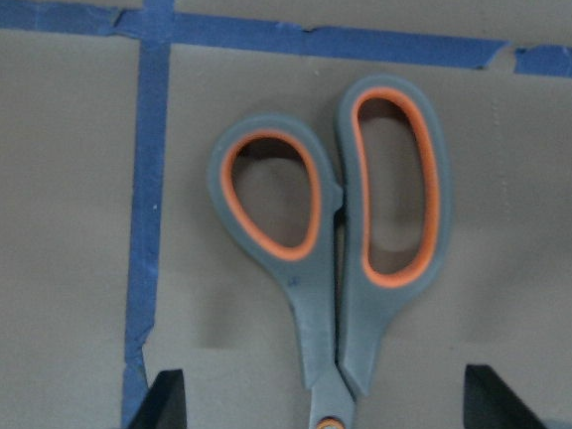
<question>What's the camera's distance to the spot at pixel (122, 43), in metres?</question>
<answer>Estimated at 0.152 metres.</answer>
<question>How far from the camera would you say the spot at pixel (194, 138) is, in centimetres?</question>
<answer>15.5 centimetres from the camera.</answer>
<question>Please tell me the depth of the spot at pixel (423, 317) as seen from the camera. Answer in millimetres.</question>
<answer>It's roughly 161 millimetres from the lens.</answer>
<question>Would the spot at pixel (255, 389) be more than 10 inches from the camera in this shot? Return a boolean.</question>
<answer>false</answer>
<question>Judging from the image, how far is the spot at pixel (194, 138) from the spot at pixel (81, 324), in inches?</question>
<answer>Close to 3.0 inches.</answer>
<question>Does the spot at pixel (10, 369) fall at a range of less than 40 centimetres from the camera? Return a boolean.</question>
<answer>true</answer>
